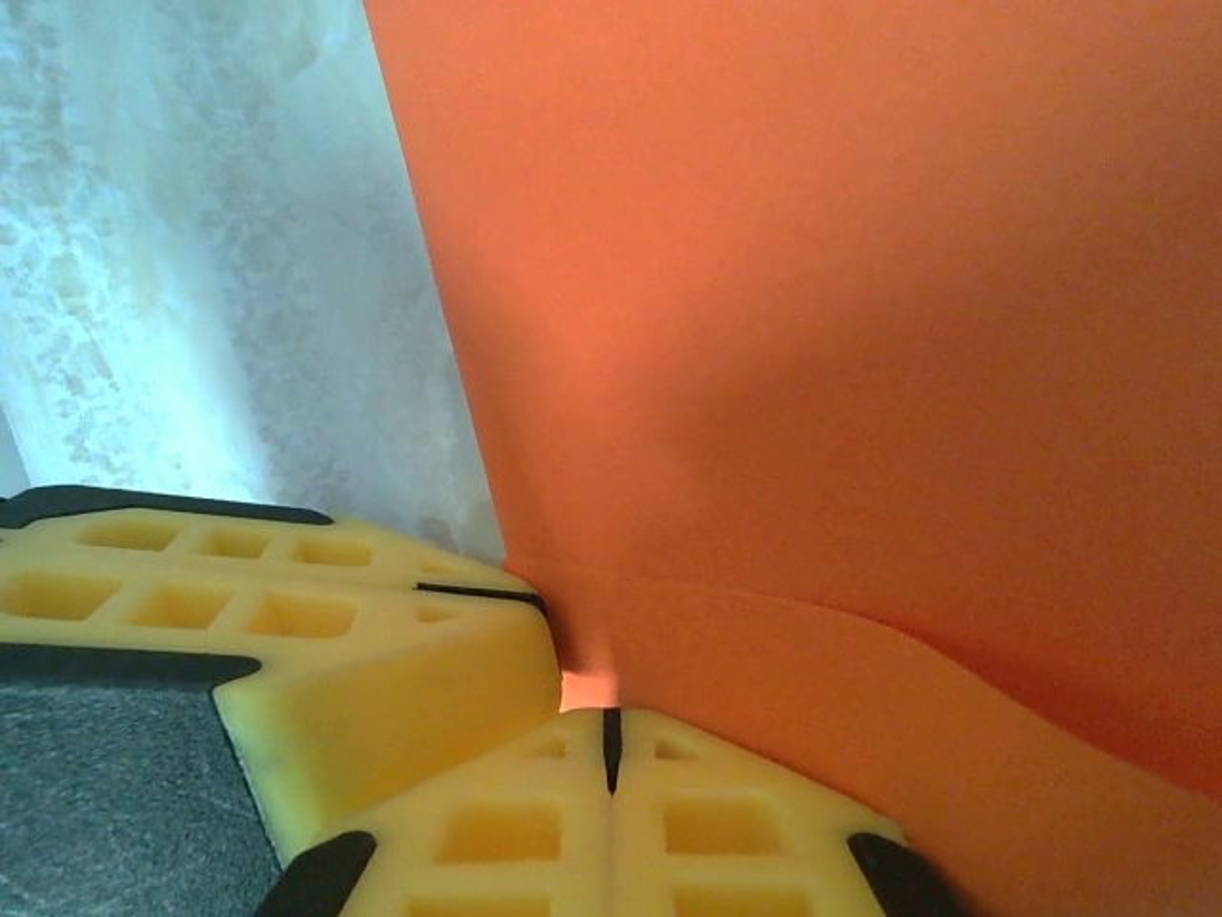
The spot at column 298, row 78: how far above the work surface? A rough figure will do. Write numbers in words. Zero centimetres.
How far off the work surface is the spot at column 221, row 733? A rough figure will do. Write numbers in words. Four centimetres.
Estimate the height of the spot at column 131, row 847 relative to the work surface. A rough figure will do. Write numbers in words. Five centimetres.
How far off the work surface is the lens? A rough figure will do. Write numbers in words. Five centimetres.
